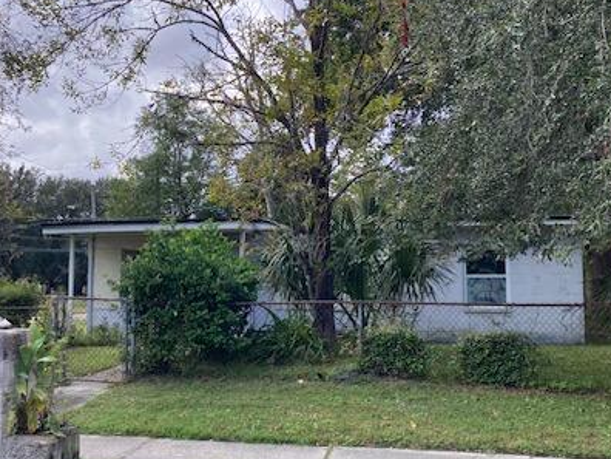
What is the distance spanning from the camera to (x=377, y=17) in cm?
1307

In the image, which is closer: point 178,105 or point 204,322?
point 204,322

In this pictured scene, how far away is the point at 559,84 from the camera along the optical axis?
753 centimetres

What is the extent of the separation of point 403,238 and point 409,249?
1807 mm

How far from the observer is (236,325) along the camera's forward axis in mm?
12458

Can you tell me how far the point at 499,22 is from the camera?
25.0 ft

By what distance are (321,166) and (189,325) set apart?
3.37 metres

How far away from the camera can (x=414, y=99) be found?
41.0 ft

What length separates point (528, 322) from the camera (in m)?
17.7

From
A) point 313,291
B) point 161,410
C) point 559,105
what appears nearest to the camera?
point 559,105

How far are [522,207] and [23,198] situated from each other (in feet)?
171

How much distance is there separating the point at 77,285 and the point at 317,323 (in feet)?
92.1

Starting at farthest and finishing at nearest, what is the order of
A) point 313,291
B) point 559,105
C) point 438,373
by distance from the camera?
point 313,291, point 438,373, point 559,105

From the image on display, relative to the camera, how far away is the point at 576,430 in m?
8.71

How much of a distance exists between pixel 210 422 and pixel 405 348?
375 cm

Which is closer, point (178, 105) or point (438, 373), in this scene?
point (438, 373)

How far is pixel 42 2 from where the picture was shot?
12.7 m

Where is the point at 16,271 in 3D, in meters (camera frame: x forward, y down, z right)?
(54.85, 2.94, -20.37)

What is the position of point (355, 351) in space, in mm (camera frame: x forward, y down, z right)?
(12695, 1917, 778)

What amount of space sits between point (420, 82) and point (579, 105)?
4.01m

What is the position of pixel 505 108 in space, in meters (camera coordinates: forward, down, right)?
(8.21, -1.21, 1.99)

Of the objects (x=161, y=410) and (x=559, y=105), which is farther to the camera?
(x=161, y=410)

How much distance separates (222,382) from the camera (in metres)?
11.5
